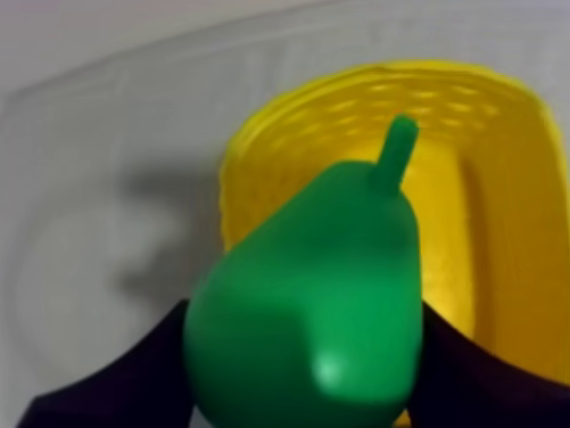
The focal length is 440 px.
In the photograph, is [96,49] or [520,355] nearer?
[520,355]

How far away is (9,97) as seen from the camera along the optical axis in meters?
0.462

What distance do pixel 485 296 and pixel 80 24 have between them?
1.413ft

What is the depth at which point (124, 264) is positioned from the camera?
38.5cm

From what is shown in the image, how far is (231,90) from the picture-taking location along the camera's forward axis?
0.383 metres

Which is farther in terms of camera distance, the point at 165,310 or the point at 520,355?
the point at 165,310

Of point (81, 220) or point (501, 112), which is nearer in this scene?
point (501, 112)

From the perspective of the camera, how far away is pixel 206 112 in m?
0.385

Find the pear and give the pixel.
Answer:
(310, 296)

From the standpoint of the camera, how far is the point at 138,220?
388 millimetres

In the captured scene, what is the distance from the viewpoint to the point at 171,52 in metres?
0.404

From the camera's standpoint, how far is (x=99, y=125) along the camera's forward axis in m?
0.414

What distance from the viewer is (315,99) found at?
0.831 ft

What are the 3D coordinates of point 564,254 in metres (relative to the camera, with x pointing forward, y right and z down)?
(0.202, 0.151, 0.022)

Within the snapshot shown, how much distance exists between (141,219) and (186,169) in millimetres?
62

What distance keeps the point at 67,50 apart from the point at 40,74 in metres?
0.063

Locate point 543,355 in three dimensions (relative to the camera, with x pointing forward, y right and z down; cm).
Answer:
(21.9, 15.3, 8.4)

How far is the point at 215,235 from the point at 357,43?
8.12 inches
